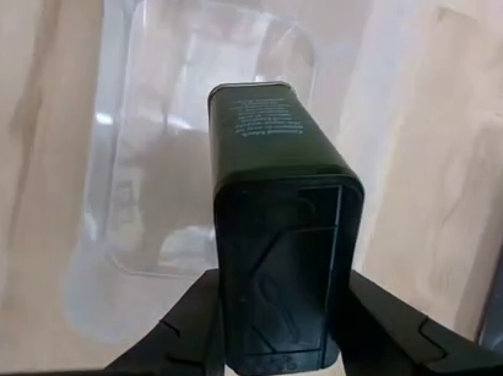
Determine the physical width of the dark green boxy tin. Measure in cm. Roughly is fine. Tell me briefly.
Answer: The dark green boxy tin is approximately 3 cm in width.
Find the depth of the dark green boxy tin. Measure in cm. Roughly is fine. Tell me briefly.
Answer: Looking through the camera, the dark green boxy tin is about 8 cm away.
